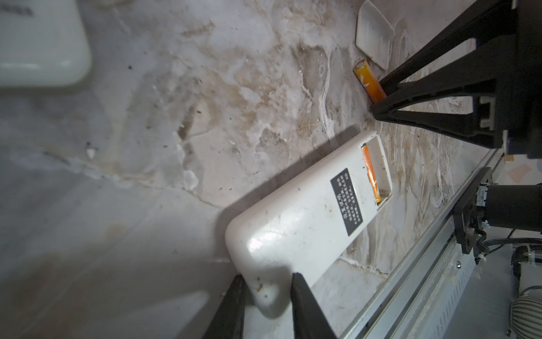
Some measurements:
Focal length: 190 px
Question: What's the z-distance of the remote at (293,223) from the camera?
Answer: Approximately 96 millimeters

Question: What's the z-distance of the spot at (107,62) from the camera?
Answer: Approximately 74 millimeters

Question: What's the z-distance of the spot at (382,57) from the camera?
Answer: Approximately 180 millimeters

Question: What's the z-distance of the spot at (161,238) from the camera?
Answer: Approximately 82 millimeters

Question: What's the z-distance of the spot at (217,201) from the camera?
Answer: Approximately 95 millimeters

